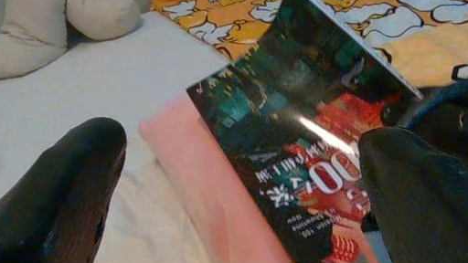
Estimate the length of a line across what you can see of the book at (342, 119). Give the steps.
True size ≈ 13.0 cm
Edge pixels: (258, 204), (393, 69)
Size in the image = √((393 − 258)² + (204 − 69)²) = 191 px
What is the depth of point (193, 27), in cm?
97.3
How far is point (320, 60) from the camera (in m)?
0.295
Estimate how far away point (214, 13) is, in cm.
103.2
